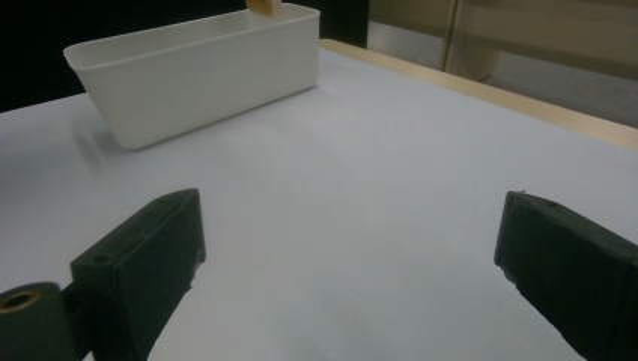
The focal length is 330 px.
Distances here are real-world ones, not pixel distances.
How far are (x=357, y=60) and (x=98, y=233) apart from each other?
43.0 centimetres

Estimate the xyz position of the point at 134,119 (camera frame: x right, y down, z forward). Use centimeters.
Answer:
(-18.8, -6.2, 33.3)

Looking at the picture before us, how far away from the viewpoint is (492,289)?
0.677 feet

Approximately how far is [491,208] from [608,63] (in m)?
1.478

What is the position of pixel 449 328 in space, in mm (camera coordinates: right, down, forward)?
(76, 86, 189)

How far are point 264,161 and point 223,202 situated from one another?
0.065 metres

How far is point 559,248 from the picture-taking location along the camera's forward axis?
73mm

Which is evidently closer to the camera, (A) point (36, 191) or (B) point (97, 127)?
(A) point (36, 191)

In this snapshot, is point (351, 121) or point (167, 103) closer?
point (167, 103)

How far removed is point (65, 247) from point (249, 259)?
148 millimetres

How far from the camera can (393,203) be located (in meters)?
0.272

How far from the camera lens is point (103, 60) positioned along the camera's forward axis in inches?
14.44

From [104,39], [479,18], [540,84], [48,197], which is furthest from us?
[540,84]

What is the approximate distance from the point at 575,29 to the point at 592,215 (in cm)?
145.3

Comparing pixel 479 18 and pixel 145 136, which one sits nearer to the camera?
pixel 145 136

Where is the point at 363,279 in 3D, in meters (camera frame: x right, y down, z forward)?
(0.030, 0.066, 0.218)

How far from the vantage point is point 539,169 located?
11.66 inches

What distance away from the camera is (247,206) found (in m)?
0.278

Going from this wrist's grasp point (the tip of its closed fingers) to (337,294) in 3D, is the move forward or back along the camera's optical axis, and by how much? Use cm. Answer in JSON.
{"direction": "forward", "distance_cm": 9.8}

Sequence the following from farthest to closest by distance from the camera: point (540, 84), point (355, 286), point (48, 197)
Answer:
point (540, 84) → point (48, 197) → point (355, 286)

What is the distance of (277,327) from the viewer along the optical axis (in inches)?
7.71

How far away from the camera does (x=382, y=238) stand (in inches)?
9.63

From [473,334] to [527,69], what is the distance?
2449 millimetres

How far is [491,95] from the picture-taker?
45.9 centimetres

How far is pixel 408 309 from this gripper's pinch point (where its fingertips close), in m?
0.123

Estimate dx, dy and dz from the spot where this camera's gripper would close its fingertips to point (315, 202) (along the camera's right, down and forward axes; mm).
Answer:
(-11, 12, 166)

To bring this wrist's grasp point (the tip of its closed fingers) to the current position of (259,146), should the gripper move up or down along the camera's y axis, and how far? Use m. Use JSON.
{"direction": "up", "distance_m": 0.043}
